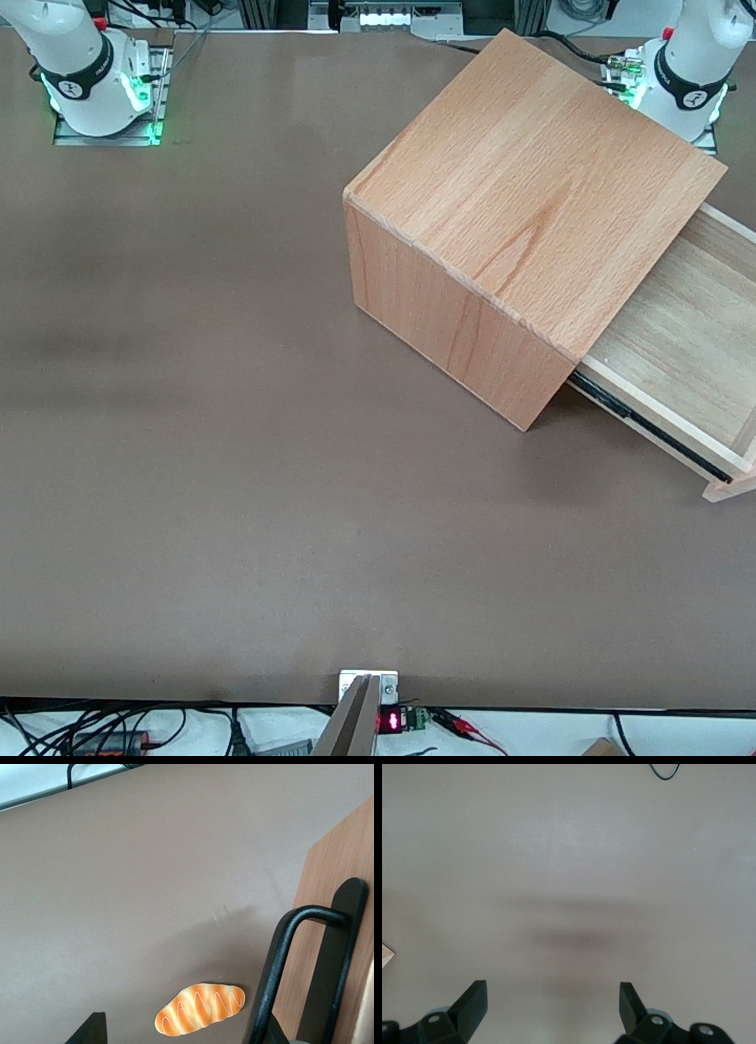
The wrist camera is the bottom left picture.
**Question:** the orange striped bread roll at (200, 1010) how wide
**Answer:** 61 mm

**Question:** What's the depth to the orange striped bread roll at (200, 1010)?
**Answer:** 358 mm

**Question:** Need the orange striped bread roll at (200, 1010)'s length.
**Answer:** 138 mm

